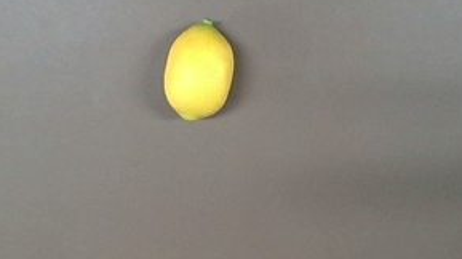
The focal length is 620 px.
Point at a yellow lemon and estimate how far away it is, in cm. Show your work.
Position in the image: (199, 63)
Opposite edges: (199, 23), (199, 119)
Size in pixels = 119 - 23 = 96 px
True size ≈ 8.8 cm
Distance from the camera = focal length × true size / size in pixels = 620 × 8.8 / 96 = 56.8 cm
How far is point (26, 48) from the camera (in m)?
0.606
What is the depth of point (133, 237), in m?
0.630
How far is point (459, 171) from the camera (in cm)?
61.4
